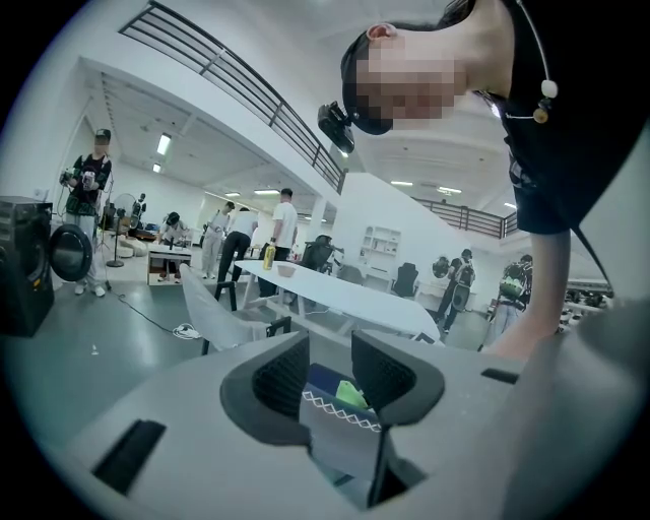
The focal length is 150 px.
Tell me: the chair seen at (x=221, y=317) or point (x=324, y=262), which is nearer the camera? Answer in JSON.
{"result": "chair seen at (x=221, y=317)"}
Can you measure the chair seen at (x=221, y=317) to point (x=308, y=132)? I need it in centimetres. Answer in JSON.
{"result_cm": 383.2}
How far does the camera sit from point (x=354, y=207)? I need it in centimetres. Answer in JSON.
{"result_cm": 413.2}
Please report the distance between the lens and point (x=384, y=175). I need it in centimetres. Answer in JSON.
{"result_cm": 665.4}
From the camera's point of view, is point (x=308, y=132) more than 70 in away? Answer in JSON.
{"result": true}
